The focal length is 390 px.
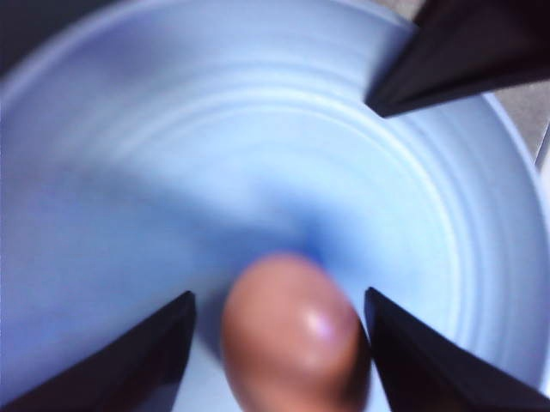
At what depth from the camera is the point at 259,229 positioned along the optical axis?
0.162 m

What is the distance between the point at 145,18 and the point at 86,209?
72mm

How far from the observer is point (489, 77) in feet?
0.379

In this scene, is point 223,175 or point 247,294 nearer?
point 247,294

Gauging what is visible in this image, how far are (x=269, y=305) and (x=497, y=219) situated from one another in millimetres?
119

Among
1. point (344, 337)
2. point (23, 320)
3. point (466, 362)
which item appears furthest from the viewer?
point (23, 320)

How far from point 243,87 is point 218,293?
8.3cm

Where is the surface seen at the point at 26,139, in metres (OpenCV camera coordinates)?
(-0.092, -0.023, 0.139)

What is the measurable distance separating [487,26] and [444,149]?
0.073 m

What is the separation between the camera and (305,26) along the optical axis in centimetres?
14.8

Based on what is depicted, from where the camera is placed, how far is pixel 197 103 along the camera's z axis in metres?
0.154

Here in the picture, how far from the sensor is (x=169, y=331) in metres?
0.099

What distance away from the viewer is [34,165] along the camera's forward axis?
0.459 ft

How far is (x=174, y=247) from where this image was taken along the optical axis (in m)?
0.155

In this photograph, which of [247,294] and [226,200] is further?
[226,200]

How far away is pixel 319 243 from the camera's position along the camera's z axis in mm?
165

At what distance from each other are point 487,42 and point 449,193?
7.8 cm

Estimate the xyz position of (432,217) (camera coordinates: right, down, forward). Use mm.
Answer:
(65, 5, 173)

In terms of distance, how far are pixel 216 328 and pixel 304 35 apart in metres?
0.119

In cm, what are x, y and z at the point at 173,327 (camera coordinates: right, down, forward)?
(-2.9, 3.2, 10.1)

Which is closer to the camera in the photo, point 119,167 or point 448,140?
point 119,167

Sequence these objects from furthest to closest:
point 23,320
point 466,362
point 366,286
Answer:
1. point 366,286
2. point 23,320
3. point 466,362

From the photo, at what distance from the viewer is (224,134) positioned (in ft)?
0.524
